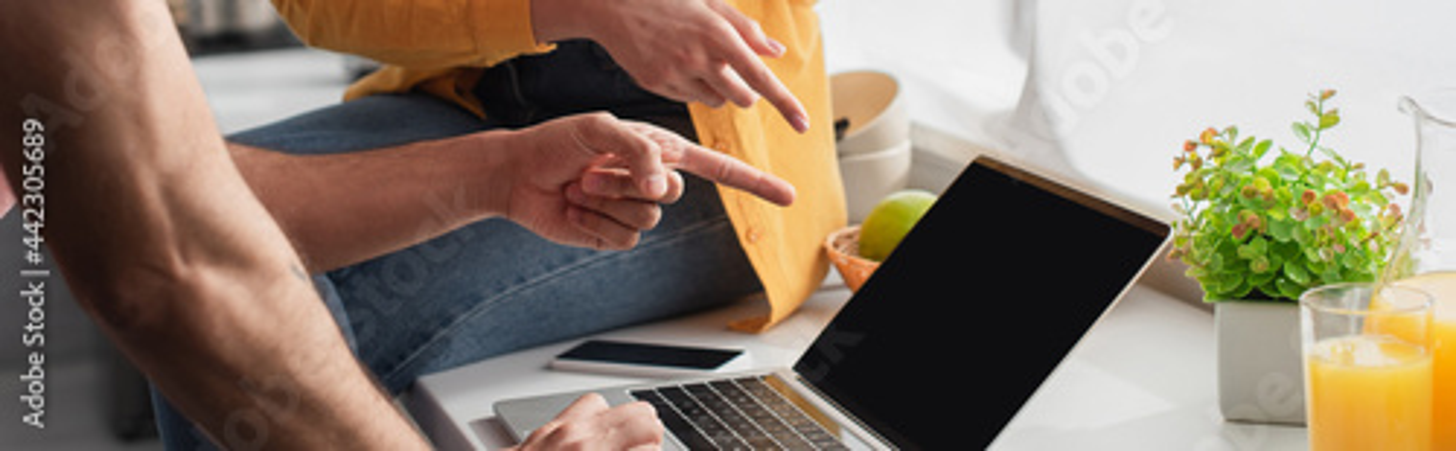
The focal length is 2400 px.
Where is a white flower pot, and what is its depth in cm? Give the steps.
Position in the image: (1259, 362)
Opposite edges: (1250, 304), (1268, 420)
Apparent span = √((1268 - 1250)² + (420 - 304)²) = 117 px
Physical span ≈ 7.8 cm
Depth = focal length · physical span / apparent span = 2400 · 7.8 / 117 = 160.0 cm
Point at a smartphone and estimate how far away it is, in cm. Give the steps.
Position in the image: (642, 359)
Opposite edges: (554, 359), (738, 356)
Apparent span = √((738 - 554)² + (359 - 356)²) = 184 px
Physical span ≈ 13.9 cm
Depth = focal length · physical span / apparent span = 2400 · 13.9 / 184 = 181.3 cm
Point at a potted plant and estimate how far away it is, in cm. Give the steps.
Position in the image: (1276, 248)
Opposite edges: (1244, 420), (1314, 94)
Apparent span = √((1314 - 1244)² + (420 - 94)²) = 333 px
Physical span ≈ 22.0 cm
Depth = focal length · physical span / apparent span = 2400 · 22.0 / 333 = 158.6 cm
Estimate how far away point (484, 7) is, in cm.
181.7
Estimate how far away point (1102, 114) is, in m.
1.958
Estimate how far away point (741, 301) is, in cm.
198.7
